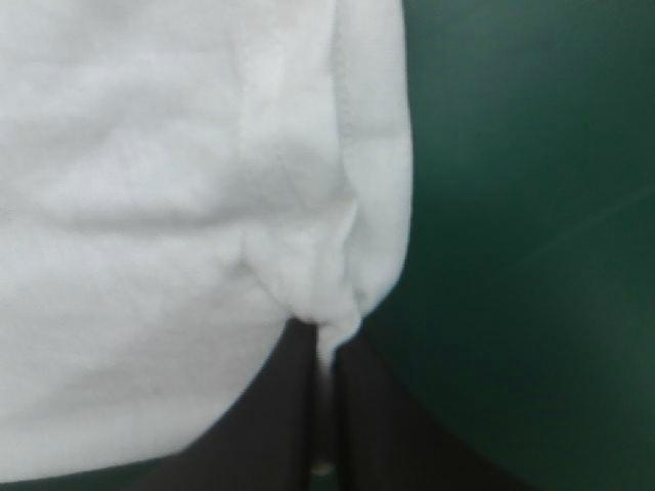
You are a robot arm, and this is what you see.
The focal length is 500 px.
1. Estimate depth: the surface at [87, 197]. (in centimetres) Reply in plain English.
Estimated at 10.2 cm.
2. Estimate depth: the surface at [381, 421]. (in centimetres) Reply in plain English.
Estimated at 7.5 cm.
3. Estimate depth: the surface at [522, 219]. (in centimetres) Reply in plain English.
Estimated at 10.0 cm.
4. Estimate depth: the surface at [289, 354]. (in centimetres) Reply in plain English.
Estimated at 9.6 cm.
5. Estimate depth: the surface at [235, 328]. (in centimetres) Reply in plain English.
Estimated at 11.2 cm.
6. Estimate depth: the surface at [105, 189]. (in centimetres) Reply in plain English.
Estimated at 10.1 cm.
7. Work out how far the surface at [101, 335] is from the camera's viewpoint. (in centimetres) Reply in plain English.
About 11.1 cm from the camera.
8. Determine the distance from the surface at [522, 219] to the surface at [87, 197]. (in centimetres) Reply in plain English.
Looks like 8.6 cm.
